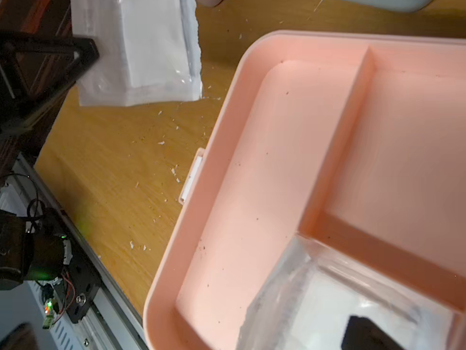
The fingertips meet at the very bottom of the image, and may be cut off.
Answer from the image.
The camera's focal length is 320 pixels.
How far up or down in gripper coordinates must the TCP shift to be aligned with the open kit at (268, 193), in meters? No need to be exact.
Go 0.03 meters down.
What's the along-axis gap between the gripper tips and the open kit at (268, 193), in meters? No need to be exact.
The open kit at (268, 193) is 0.12 meters ahead.
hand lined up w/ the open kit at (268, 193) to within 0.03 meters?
No.
